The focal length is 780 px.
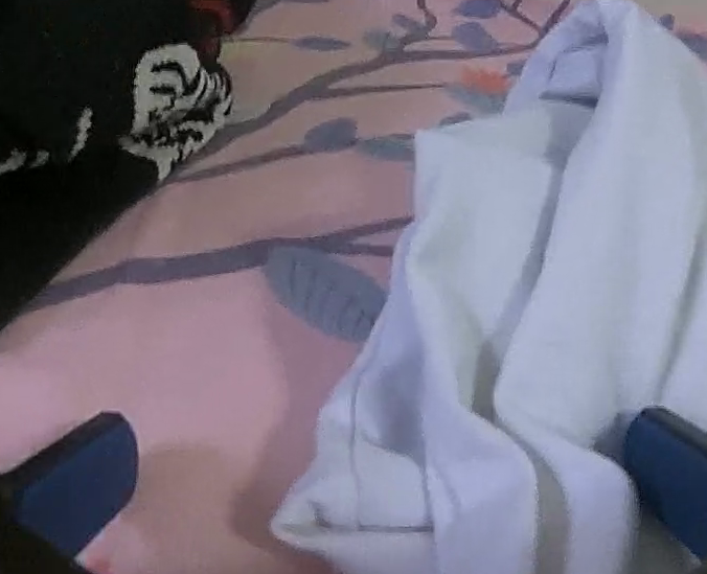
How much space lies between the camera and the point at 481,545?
0.12 metres

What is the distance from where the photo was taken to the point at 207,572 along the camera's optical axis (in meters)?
0.14

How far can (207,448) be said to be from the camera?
0.17 meters

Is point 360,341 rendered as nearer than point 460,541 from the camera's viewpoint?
No

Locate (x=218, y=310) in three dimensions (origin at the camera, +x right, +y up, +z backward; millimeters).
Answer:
(-36, -6, -203)

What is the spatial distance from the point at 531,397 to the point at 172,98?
148mm

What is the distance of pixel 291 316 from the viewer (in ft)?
0.67

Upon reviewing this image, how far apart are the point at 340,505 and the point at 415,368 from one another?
1.12 inches

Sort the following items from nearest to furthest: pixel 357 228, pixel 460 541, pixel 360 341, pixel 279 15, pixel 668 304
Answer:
pixel 460 541 < pixel 668 304 < pixel 360 341 < pixel 357 228 < pixel 279 15

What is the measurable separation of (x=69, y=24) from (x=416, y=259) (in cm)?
12.9

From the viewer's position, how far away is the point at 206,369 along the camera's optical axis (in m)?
0.19

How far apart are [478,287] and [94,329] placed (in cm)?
10.2

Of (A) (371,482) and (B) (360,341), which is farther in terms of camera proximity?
(B) (360,341)

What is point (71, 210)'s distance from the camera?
8.36 inches

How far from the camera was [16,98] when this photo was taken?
0.19 metres

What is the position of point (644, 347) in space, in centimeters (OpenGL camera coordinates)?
(5.7, -1.2, -14.4)

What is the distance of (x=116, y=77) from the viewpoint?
0.684 feet

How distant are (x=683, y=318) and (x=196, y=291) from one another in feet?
0.41

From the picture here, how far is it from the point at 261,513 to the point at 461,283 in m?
0.06

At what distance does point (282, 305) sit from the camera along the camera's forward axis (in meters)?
0.21

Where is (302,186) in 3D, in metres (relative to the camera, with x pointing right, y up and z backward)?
(-0.017, 0.033, -0.253)

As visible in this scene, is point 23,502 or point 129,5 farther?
point 129,5

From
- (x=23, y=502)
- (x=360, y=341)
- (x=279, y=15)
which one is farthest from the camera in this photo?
(x=279, y=15)
